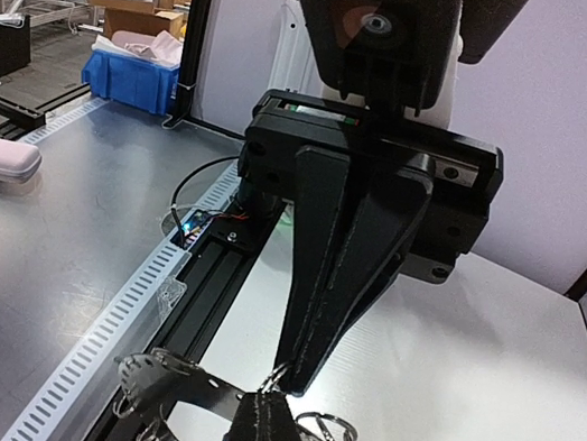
[request] i need the depth for the spot at pixel (9, 36)
Options: 755 cm | 394 cm | 206 cm | 1446 cm
[reply] 206 cm
[request] ok so the spot at pixel (500, 167) and the spot at pixel (491, 323), which one is further away from the camera in this shot
Options: the spot at pixel (491, 323) | the spot at pixel (500, 167)
[reply] the spot at pixel (491, 323)
[request] Any idea how far the spot at pixel (491, 323) is from the spot at pixel (500, 167)?
Options: 55 cm | 27 cm
[reply] 55 cm
[request] Distance of the spot at pixel (14, 123) from the lens?
Options: 123 cm | 60 cm
[reply] 60 cm
[request] What's the camera's distance to the spot at pixel (24, 70)?
Options: 229 cm | 113 cm
[reply] 229 cm
[request] I'm trying to figure out if the spot at pixel (225, 83) or the spot at pixel (213, 352) is closer to the camera. Which?
Options: the spot at pixel (213, 352) | the spot at pixel (225, 83)
[reply] the spot at pixel (213, 352)
